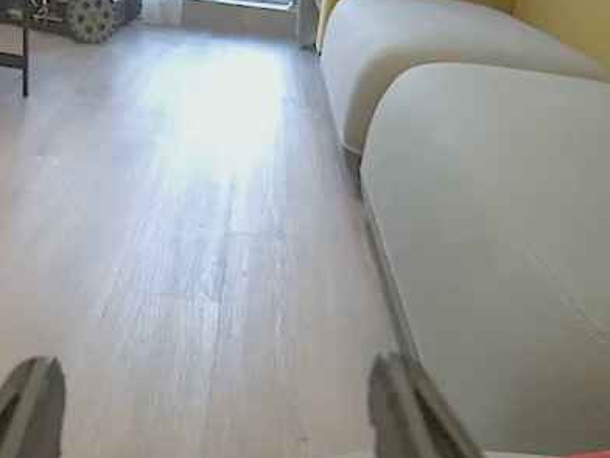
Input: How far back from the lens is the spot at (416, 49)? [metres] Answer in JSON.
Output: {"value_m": 1.77}
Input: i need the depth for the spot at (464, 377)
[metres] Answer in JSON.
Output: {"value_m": 0.83}
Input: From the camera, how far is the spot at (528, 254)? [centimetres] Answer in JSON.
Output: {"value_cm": 79}
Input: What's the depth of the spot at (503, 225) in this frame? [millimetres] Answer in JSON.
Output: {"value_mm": 862}
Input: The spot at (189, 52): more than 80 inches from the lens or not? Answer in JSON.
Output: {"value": true}
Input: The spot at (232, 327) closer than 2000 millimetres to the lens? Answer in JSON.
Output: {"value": true}
